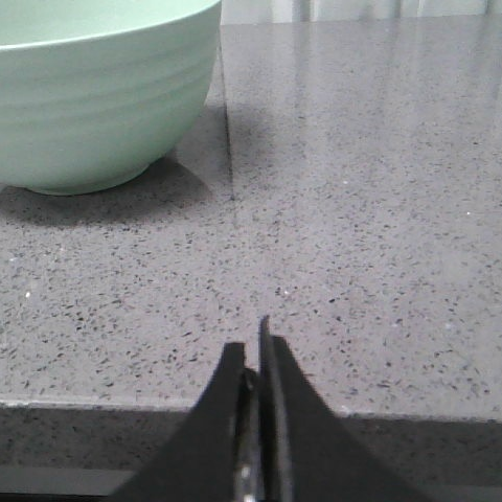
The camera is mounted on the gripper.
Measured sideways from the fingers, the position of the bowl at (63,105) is 9 cm to the left.
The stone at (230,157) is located 24 cm from the end effector's fingertips.
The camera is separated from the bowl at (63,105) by 23 cm.
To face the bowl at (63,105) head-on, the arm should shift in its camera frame up.
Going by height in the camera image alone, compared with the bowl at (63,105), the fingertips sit lower.
